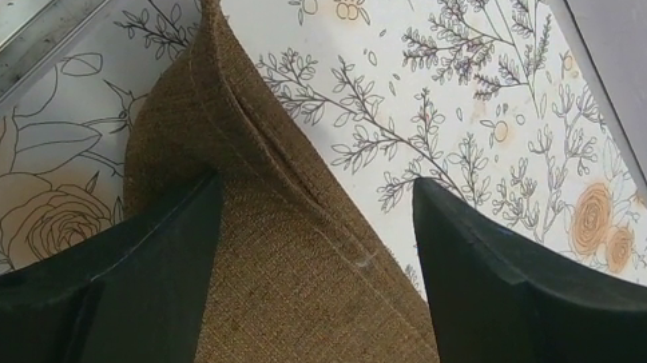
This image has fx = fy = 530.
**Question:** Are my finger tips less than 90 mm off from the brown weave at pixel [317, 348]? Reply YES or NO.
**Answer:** YES

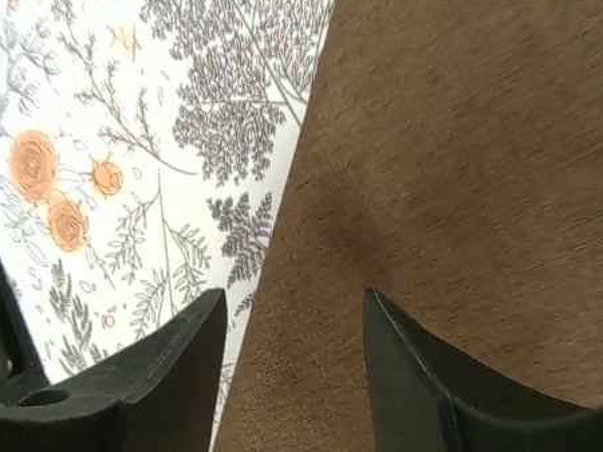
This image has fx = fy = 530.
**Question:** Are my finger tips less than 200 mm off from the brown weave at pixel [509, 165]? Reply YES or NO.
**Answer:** YES

